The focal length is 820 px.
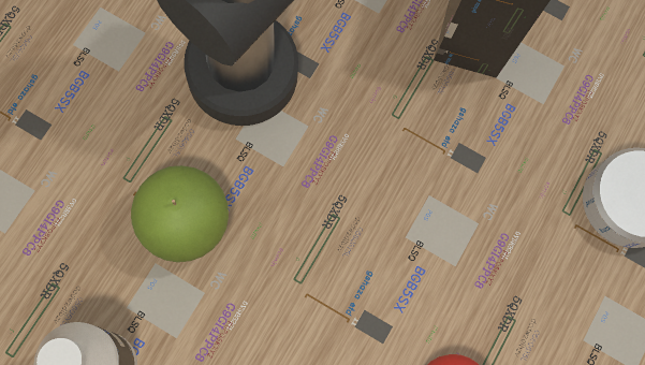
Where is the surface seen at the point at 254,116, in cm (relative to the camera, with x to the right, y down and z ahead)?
(-6.0, -5.8, 72.1)

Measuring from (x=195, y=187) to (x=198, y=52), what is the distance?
5.37 inches

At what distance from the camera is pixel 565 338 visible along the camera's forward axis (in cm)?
71.3

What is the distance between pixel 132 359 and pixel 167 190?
0.466ft

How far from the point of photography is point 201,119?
2.442 ft

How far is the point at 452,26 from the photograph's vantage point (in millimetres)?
696

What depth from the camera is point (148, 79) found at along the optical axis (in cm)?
75.1

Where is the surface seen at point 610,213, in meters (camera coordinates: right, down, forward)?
(0.247, 0.026, 0.706)

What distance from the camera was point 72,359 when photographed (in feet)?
1.807

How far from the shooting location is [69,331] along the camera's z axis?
585 millimetres

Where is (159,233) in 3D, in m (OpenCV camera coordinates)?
(-0.130, 0.040, 0.649)

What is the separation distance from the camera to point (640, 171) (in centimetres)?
71.7

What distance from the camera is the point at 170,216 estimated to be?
2.120ft

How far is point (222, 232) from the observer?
0.676 meters
